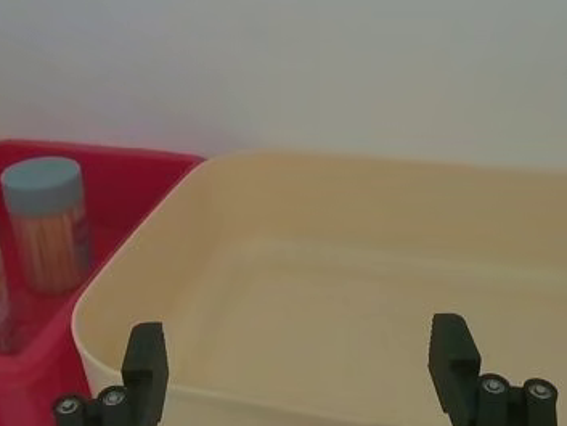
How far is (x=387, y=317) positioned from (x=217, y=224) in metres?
0.14

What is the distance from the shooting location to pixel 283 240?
482 mm

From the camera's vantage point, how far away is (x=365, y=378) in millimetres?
365

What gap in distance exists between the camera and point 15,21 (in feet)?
1.53

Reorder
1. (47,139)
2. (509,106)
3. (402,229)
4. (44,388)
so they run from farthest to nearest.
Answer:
1. (47,139)
2. (402,229)
3. (509,106)
4. (44,388)

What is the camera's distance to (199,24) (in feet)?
1.45

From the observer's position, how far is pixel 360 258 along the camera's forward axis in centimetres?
47.3

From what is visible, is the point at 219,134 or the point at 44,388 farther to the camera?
the point at 219,134

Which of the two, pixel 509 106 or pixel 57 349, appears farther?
pixel 509 106

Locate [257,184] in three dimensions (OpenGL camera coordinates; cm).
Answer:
(-1.9, 2.1, -46.7)

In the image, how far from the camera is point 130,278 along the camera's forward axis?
0.34 m

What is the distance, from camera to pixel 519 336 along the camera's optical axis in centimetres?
39.8

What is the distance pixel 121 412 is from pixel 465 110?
352 mm

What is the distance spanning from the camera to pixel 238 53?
44.6 cm

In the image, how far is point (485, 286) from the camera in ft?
1.46

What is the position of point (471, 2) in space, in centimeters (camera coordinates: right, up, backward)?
(12.0, 13.5, -40.3)

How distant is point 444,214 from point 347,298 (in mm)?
92

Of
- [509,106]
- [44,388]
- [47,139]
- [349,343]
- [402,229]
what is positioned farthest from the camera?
[47,139]

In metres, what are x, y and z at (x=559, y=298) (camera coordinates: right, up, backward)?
(0.187, -0.058, -0.435)

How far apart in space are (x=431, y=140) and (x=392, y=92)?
4.4 cm

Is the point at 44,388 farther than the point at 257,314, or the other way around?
the point at 257,314

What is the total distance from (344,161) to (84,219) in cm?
18.4

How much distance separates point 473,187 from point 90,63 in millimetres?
293
